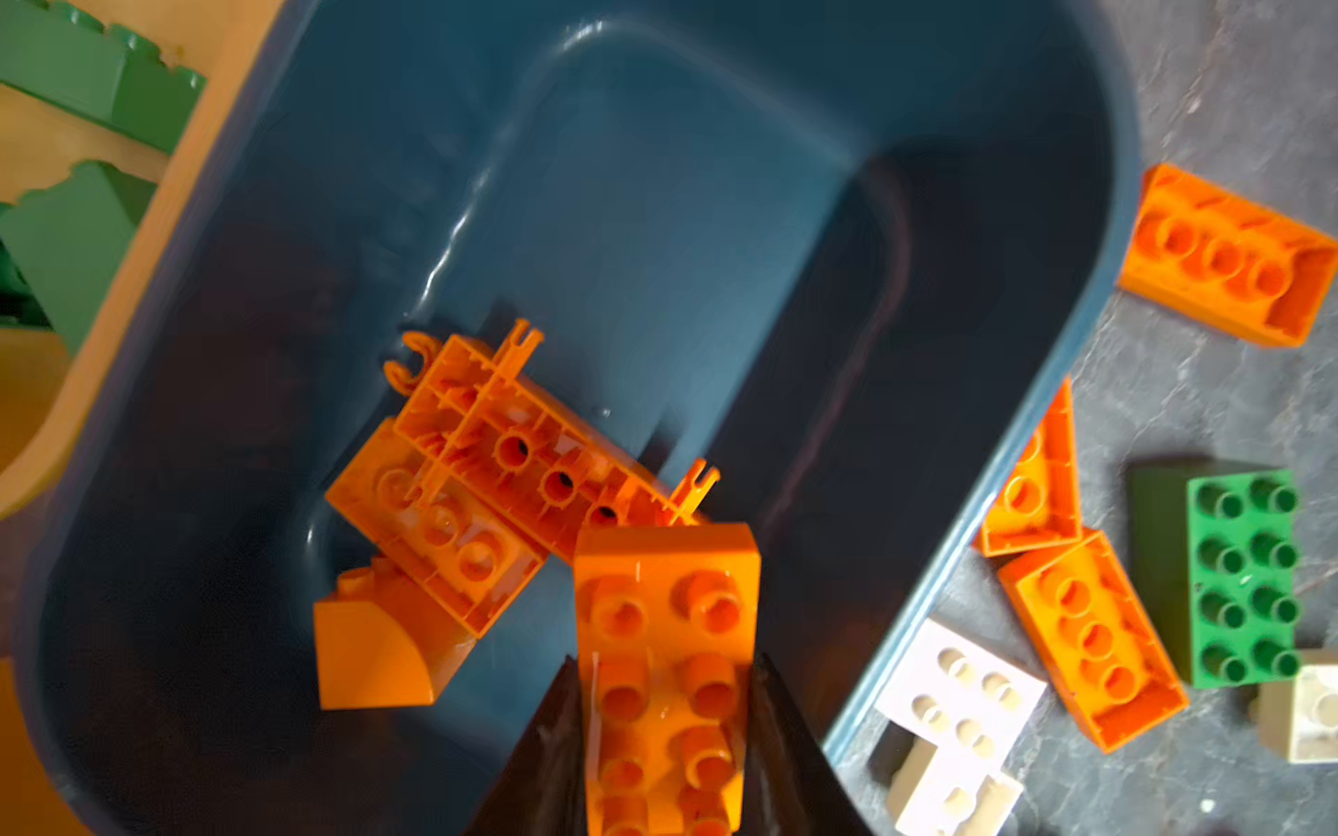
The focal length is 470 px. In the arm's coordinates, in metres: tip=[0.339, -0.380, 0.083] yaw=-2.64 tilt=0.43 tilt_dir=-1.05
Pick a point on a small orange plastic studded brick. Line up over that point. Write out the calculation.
Small orange plastic studded brick: at (1066, 584)
Going straight down, the gripper lands at: (664, 679)
Offset right in the picture ≈ 0.136 m
Offset up in the picture ≈ -0.006 m, after correcting for the viewing angle (in raw pixels, the point is above the landing spot)
Picture right, in the arm's axes = (cos(yaw), sin(yaw)) = (cos(-2.64), sin(-2.64)) = (-0.877, -0.481)
Picture up, in the arm's axes = (-sin(yaw), cos(yaw)) = (0.481, -0.877)
Move = offset right · picture right + offset up · picture up = 0.136 · (-0.877, -0.481) + (-0.006) · (0.481, -0.877) = (-0.122, -0.060) m
Goal = tip + move = (0.339, -0.380) + (-0.122, -0.060) = (0.217, -0.440) m
Distance to move = √((-0.122)² + (-0.060)²) = 0.136 m
Lined up to begin with (within 0.02 m)? 0.136 ≥ 0.02, so no
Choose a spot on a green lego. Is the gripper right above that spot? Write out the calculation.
Green lego: at (1210, 512)
Going straight down, the gripper lands at: (664, 679)
Offset right in the picture ≈ 0.169 m
Offset up in the picture ≈ 0.020 m
Picture right, in the arm's axes = (cos(yaw), sin(yaw)) = (cos(-2.64), sin(-2.64)) = (-0.877, -0.481)
Picture up, in the arm's axes = (-sin(yaw), cos(yaw)) = (0.481, -0.877)
Move = offset right · picture right + offset up · picture up = 0.169 · (-0.877, -0.481) + 0.020 · (0.481, -0.877) = (-0.139, -0.099) m
Goal = tip + move = (0.339, -0.380) + (-0.139, -0.099) = (0.200, -0.479) m
Distance to move = √((-0.139)² + (-0.099)²) = 0.171 m
Lined up (within 0.02 m)? 0.171 ≥ 0.02, so no
